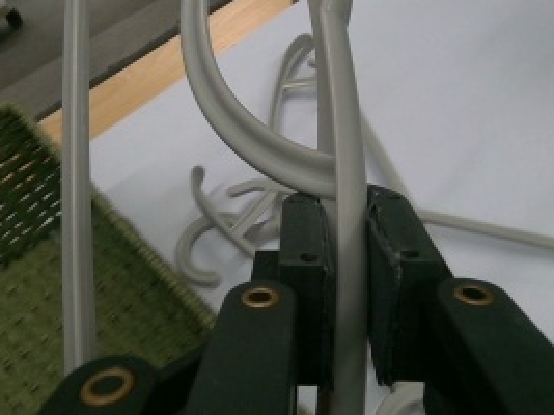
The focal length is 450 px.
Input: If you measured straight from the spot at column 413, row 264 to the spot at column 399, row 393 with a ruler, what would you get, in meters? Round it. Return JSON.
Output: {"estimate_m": 0.24}
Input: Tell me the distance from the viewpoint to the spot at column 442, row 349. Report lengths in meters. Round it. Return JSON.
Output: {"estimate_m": 0.07}
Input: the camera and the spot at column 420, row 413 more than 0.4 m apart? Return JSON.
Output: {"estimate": false}
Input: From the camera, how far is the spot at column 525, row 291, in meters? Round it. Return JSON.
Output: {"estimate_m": 0.31}
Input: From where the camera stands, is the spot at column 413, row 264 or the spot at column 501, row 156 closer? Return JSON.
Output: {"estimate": "spot at column 413, row 264"}
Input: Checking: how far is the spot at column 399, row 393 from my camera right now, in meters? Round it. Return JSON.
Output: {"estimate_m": 0.28}
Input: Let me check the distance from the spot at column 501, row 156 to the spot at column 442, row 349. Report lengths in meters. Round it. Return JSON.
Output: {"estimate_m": 0.36}
